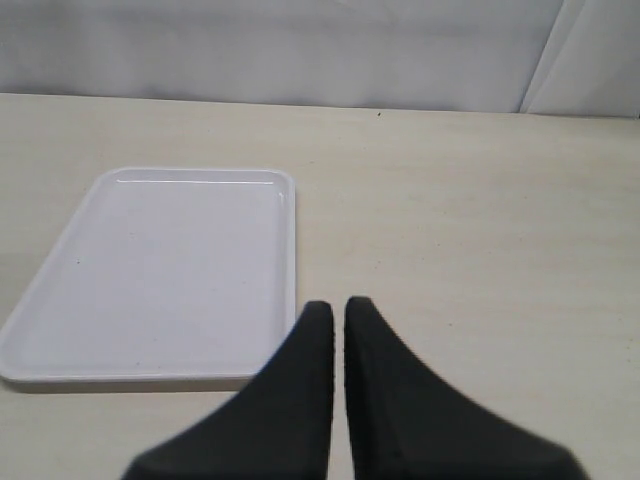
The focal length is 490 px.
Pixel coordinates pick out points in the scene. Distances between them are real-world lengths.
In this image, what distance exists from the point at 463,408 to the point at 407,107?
65.4 cm

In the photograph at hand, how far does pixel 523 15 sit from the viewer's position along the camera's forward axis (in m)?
0.606

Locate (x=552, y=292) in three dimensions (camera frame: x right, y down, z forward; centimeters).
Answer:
(18.6, 5.8, 39.6)

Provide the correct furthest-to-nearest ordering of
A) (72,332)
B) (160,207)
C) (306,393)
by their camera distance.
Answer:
(160,207), (72,332), (306,393)

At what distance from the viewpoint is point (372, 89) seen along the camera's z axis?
26.46 inches

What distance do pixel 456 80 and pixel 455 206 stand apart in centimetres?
24.6

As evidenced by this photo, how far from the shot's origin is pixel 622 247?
0.450 m

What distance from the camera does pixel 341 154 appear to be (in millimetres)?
575

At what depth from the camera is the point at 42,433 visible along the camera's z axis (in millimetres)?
283

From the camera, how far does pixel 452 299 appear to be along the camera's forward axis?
0.384 meters

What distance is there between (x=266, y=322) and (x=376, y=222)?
0.159 meters

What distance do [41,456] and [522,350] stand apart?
1.004 ft

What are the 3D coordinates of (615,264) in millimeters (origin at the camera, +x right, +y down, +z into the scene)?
(256, 38, 430)

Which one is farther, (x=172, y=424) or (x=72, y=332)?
(x=72, y=332)

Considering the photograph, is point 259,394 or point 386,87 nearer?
point 259,394

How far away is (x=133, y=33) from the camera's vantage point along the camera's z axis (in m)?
0.647

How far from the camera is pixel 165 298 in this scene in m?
0.370
